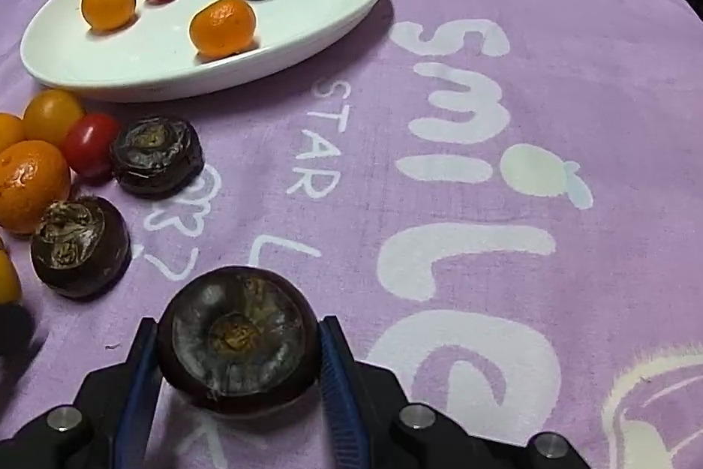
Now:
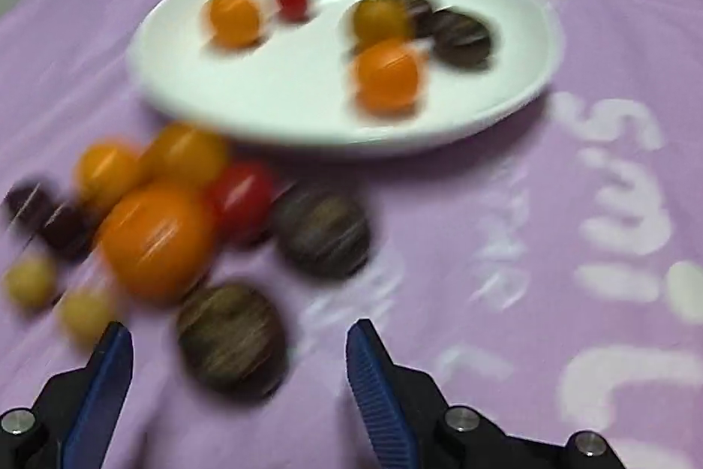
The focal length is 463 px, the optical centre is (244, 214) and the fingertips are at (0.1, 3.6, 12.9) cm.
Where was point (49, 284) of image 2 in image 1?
out of view
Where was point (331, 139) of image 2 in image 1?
[164, 81]
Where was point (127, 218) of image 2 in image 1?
out of view
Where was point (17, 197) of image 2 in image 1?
out of view
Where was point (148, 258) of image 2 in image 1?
[12, 191]
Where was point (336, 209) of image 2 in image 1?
[159, 135]
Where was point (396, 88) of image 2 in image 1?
[227, 33]
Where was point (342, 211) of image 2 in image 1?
[164, 136]
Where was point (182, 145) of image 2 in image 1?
[49, 107]
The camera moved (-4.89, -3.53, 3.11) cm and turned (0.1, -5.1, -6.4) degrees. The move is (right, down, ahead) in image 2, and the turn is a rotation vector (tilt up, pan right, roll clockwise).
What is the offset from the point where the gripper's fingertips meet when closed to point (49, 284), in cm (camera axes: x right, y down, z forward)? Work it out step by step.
In image 1: out of view, so can't triangulate
Depth by eye ~ 17.8 cm
Right of the camera ~ -8.0 cm
Down from the camera ~ 2.9 cm
Offset = (right, down, depth) - fingertips = (-8.0, 2.9, 17.8) - (0.1, 3.6, 12.9) = (-8.1, -0.7, 4.9) cm
Between the fingers? no
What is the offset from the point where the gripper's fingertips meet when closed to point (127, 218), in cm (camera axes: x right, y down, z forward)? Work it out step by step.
In image 1: out of view, so can't triangulate
Depth by eye ~ 16.6 cm
Right of the camera = (x - centre x) * depth / focal length = (127 - 244) * 16.6 / 463 = -4.2 cm
Down from the camera = (y - centre y) * depth / focal length = (218 - 214) * 16.6 / 463 = 0.1 cm
Offset = (right, down, depth) - fingertips = (-4.2, 0.1, 16.6) - (0.1, 3.6, 12.9) = (-4.3, -3.5, 3.7) cm
Between the fingers? no
